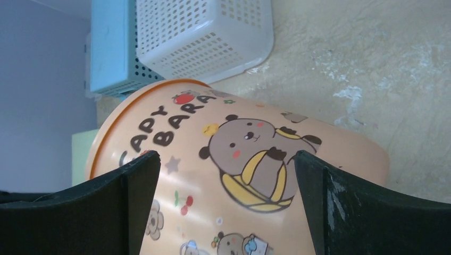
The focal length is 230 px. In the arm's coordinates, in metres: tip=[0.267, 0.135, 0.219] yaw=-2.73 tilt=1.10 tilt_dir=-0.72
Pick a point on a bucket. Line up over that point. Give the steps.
Bucket: pixel (243, 221)
Going straight down, the gripper lands at: (241, 154)
Offset right in the image ≈ 0.010 m
Offset up in the image ≈ -0.042 m
Image right, in the arm's axes = (cos(yaw), sin(yaw)) = (cos(-2.73), sin(-2.73)) = (-0.916, -0.400)
Image up, in the arm's axes = (-sin(yaw), cos(yaw)) = (0.400, -0.916)
Move = offset right * image right + offset up * image up = 0.010 * (-0.916, -0.400) + (-0.042) * (0.400, -0.916) = (-0.026, 0.034) m
Goal = tip + move = (0.267, 0.135) + (-0.026, 0.034) = (0.241, 0.169) m
Distance to move = sqrt((-0.026)^2 + 0.034^2) = 0.043 m
Lined up already (within 0.02 m)? 0.043 >= 0.02, so no
